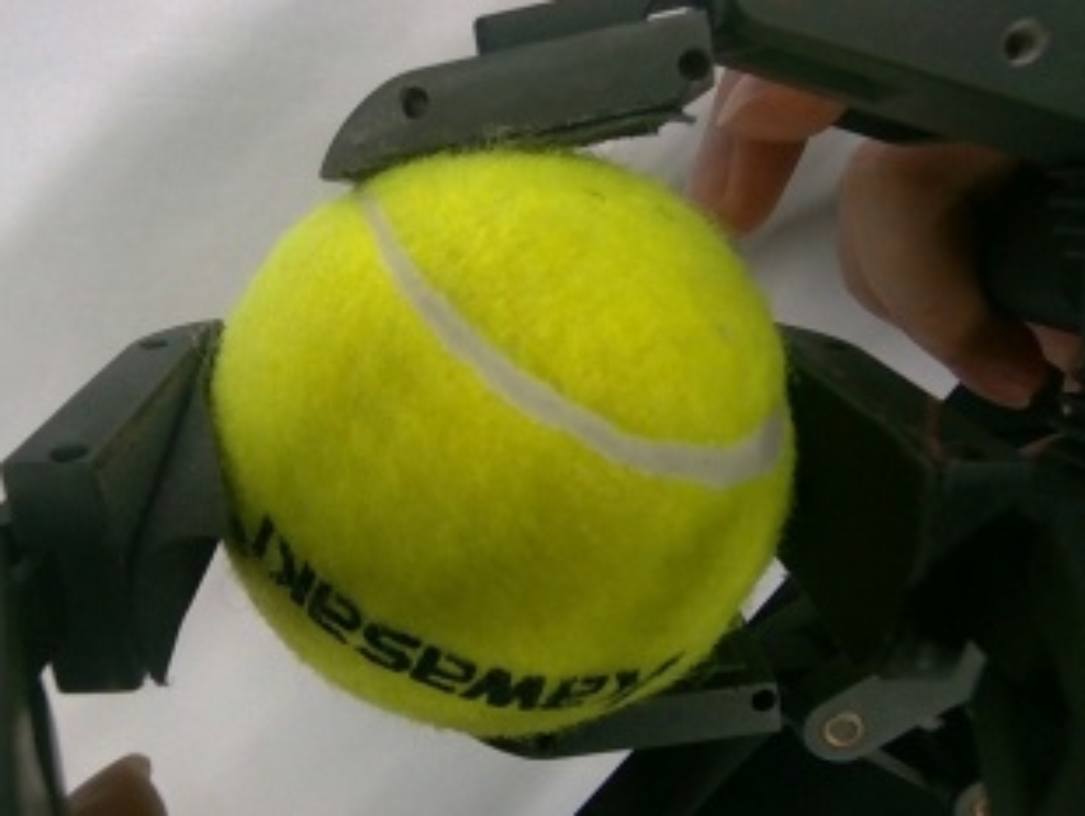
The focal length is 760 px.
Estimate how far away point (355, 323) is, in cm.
7.7
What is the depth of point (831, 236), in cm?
19.8
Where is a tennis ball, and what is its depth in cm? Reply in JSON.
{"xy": [498, 393], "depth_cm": 7.3}
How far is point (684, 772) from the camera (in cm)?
26.0
